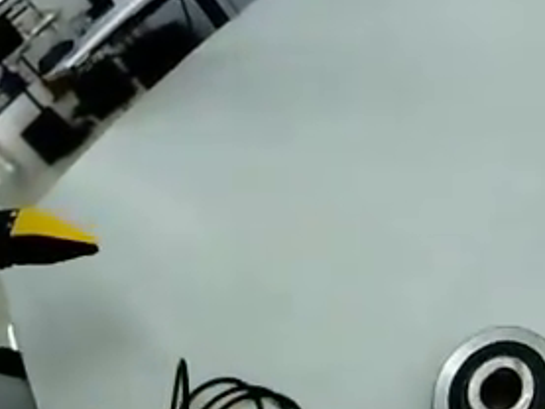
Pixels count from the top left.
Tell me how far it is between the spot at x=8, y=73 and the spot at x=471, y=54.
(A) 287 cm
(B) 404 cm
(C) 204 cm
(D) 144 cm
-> B
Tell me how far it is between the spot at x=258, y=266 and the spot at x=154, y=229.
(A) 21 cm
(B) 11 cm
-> B
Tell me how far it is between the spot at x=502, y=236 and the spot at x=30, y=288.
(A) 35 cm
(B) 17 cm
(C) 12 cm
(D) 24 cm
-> A
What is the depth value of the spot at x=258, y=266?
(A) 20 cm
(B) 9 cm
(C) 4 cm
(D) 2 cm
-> A
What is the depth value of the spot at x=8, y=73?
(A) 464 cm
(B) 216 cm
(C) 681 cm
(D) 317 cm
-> D
